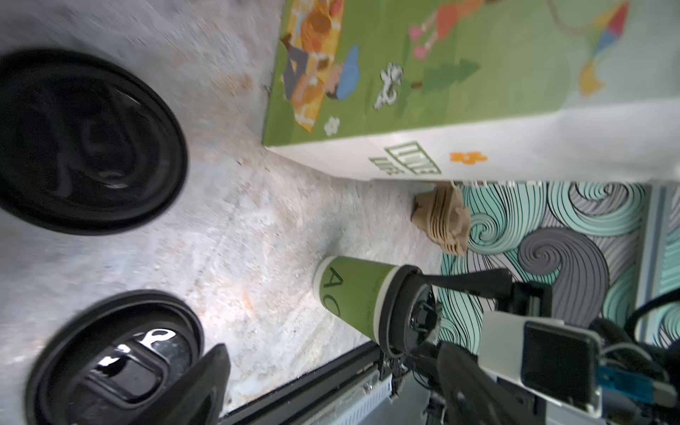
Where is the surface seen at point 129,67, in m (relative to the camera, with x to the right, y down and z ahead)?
(-0.126, -0.087, 0.147)

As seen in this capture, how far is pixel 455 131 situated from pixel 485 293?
0.160 metres

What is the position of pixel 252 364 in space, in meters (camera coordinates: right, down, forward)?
(-0.082, 0.137, 0.238)

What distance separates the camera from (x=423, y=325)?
0.783 ft

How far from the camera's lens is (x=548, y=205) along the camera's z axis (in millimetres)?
639

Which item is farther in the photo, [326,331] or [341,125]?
[326,331]

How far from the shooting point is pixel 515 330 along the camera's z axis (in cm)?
12.9

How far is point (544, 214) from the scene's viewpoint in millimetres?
641

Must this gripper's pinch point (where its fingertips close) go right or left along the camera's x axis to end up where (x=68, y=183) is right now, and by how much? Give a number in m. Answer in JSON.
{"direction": "left", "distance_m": 0.125}

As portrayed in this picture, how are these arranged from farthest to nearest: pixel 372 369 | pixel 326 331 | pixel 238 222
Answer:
pixel 372 369 > pixel 326 331 > pixel 238 222

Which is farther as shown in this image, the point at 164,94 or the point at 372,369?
the point at 372,369

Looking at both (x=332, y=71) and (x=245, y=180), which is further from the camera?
(x=245, y=180)

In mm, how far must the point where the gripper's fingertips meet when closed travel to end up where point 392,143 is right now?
122

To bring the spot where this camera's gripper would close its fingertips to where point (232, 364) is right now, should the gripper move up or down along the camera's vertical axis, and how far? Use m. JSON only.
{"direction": "down", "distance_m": 0.075}

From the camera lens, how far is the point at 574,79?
0.317ft

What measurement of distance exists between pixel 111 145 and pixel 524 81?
0.203m

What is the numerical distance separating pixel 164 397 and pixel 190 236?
0.137 m

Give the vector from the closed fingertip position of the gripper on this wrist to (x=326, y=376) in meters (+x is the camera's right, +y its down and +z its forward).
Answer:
(-0.012, 0.156, 0.241)

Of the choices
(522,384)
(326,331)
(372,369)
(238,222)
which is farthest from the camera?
(372,369)

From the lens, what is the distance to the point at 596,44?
0.307 feet

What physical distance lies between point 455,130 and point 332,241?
211 mm

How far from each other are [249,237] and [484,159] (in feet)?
0.646

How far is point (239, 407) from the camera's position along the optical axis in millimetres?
232

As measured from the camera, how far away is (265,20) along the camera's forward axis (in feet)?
0.692

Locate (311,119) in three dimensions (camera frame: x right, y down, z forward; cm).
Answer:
(-1.8, -7.2, 18.7)

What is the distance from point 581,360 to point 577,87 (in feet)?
0.374

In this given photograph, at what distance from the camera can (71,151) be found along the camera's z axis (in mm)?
112
